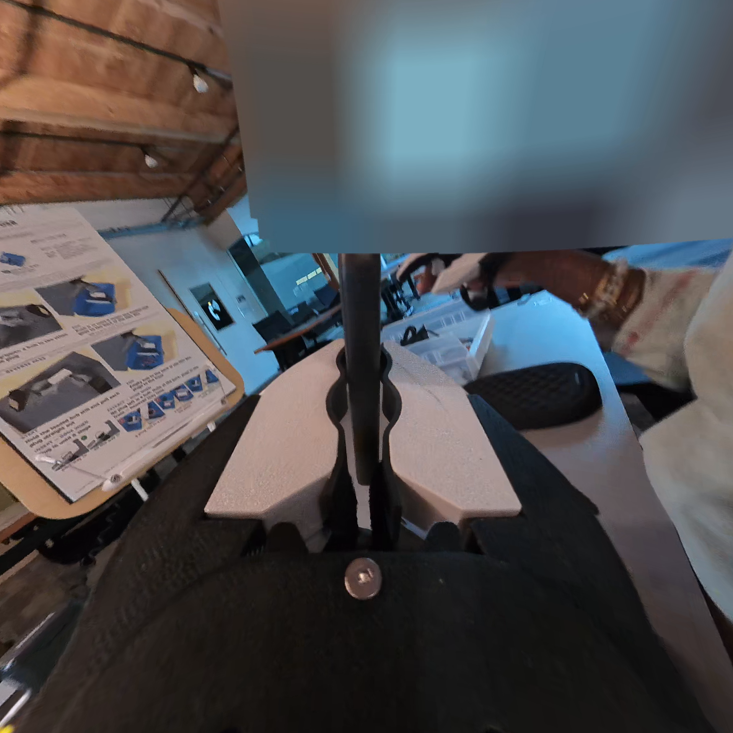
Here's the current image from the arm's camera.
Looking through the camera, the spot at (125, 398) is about 19.3 in away.
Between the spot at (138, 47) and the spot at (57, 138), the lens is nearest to the spot at (138, 47).
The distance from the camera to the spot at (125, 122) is 117.3 in.
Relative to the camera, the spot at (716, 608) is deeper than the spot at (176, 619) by 4.9 in.
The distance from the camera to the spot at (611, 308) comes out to 13.2 in.
